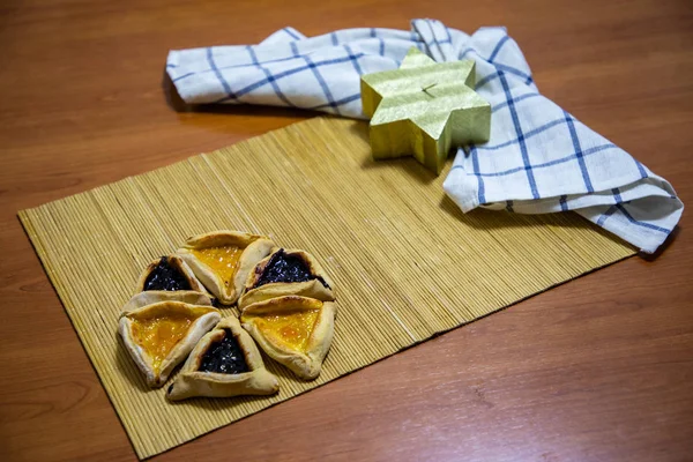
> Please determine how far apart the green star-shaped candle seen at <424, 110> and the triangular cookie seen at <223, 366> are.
252 mm
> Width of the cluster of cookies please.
138 mm
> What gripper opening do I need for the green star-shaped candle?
91 mm
